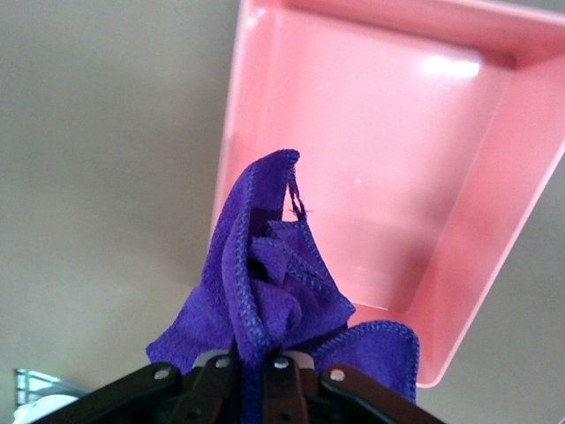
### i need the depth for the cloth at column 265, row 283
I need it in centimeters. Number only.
14.2

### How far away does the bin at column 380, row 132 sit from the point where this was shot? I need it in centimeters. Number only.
34.2

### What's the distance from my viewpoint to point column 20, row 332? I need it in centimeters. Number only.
50.9

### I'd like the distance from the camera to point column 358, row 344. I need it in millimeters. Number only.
165

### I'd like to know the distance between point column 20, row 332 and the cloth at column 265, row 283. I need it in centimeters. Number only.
55.6

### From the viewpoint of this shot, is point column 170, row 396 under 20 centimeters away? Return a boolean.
True

